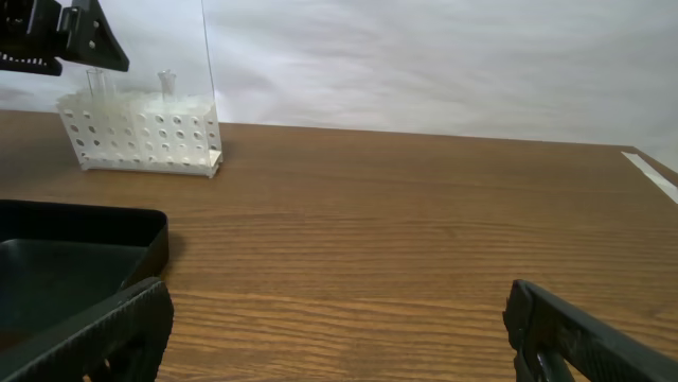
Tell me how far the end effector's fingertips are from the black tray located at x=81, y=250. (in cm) 35 centimeters.
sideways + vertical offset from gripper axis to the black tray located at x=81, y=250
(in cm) 25 centimeters to the left, 13 centimeters down.
